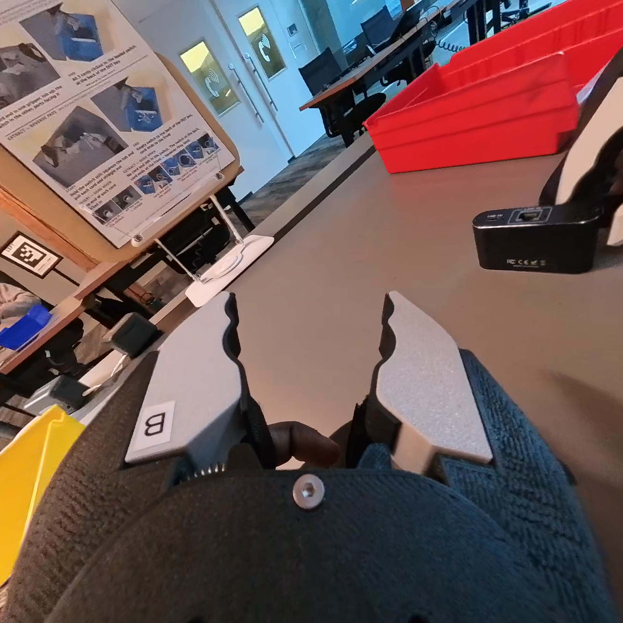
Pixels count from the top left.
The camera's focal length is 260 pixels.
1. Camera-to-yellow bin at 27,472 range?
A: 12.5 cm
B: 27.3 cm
B
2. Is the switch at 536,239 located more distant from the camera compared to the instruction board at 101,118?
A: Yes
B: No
B
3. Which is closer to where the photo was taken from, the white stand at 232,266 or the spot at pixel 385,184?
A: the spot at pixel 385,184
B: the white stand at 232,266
A
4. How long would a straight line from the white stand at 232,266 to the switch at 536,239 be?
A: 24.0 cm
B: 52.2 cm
B
